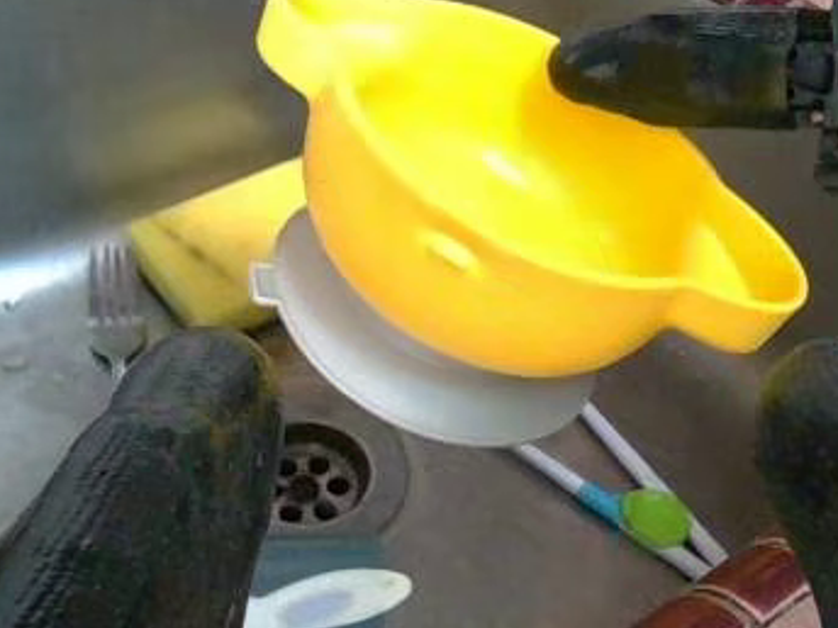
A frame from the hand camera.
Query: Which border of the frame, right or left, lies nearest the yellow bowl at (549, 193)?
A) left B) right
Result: B
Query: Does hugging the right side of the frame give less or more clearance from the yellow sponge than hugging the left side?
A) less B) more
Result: B
